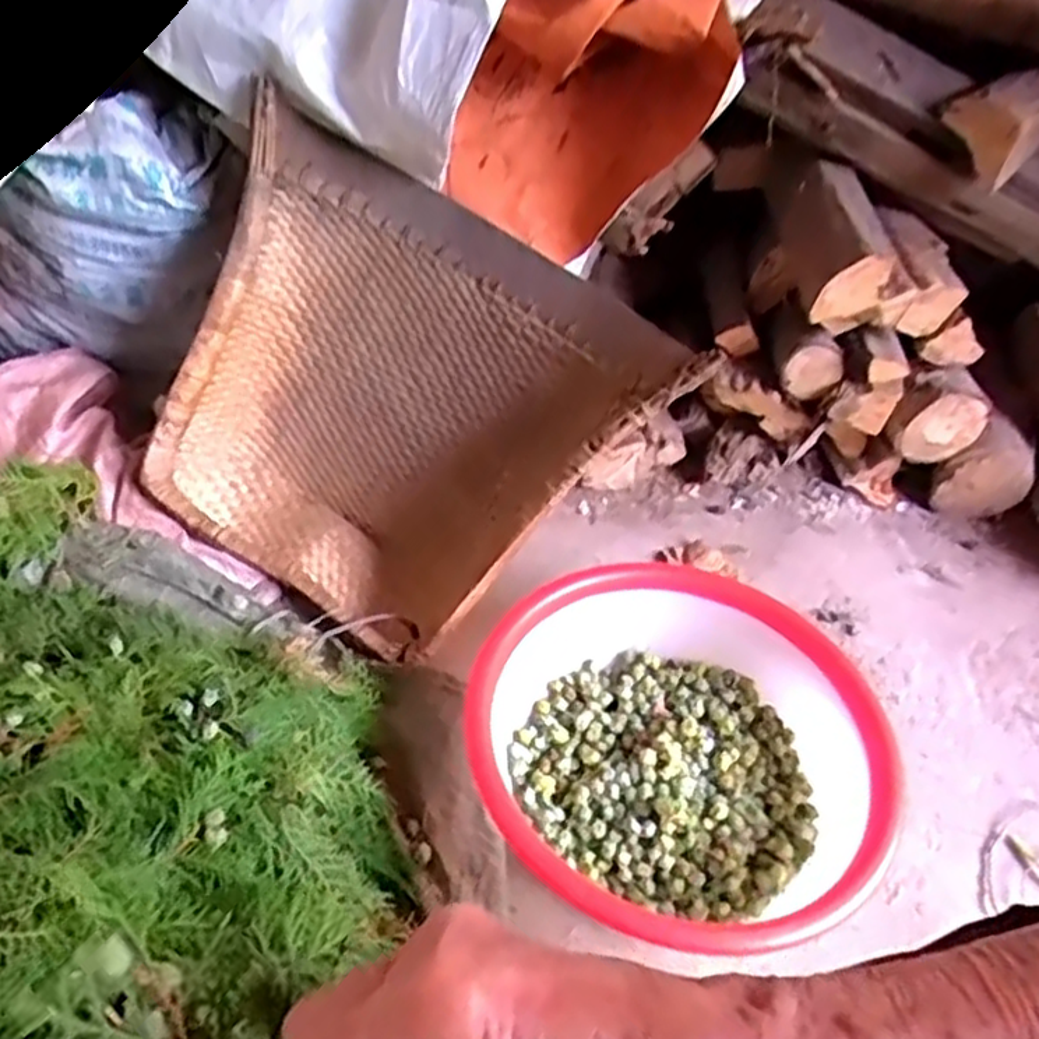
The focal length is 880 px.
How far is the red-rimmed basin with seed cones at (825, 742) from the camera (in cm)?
77.7
